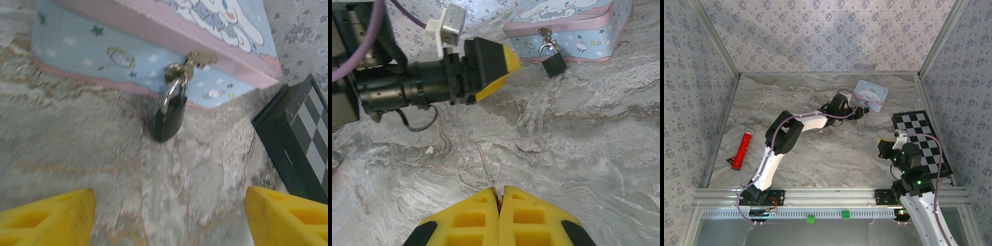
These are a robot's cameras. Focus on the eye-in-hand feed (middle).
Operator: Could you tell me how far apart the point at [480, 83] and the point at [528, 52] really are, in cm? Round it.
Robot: Best guess: 17 cm.
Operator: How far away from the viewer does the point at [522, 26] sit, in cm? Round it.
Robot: Looks like 32 cm.
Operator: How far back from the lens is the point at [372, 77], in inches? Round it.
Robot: Approximately 9 in.
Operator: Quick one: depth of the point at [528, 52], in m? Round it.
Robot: Maybe 0.37 m.
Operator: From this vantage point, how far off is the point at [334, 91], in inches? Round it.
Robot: The point at [334, 91] sits about 8 in away.
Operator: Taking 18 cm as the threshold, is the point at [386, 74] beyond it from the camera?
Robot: yes
